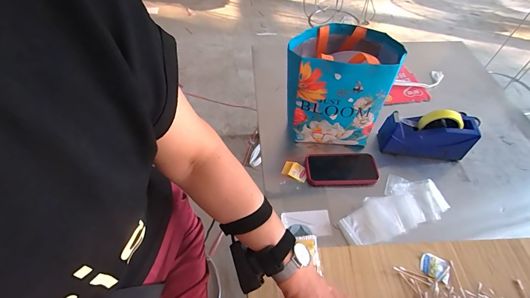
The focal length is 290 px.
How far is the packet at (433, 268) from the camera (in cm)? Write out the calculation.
Edges: (419, 260), (449, 274)
Actual span ≈ 6.0 cm
Apparent span = √((449 - 419)² + (274 - 260)²) = 33 px
Distance = focal length × actual span / apparent span = 290 × 6.0 / 33 = 52.7 cm
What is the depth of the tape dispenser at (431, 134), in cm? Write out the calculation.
Edges: (380, 127), (479, 139)
Actual span ≈ 24.7 cm
Apparent span = √((479 - 380)² + (139 - 127)²) = 100 px
Distance = focal length × actual span / apparent span = 290 × 24.7 / 100 = 71.6 cm
